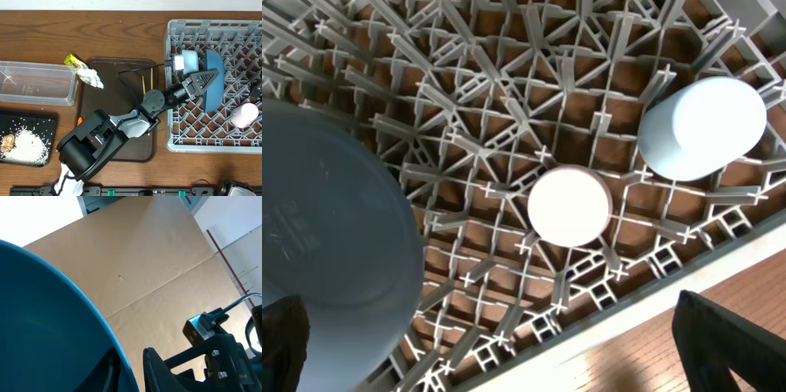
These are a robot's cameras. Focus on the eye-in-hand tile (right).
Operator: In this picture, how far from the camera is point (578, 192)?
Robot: Roughly 26.0 cm
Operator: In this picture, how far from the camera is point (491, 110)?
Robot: Roughly 35.6 cm
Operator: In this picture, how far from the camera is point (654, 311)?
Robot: Roughly 32.9 cm
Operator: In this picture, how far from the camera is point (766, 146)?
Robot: Roughly 33.0 cm
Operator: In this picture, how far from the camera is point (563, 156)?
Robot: Roughly 36.1 cm
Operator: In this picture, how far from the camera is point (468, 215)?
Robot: Roughly 37.0 cm
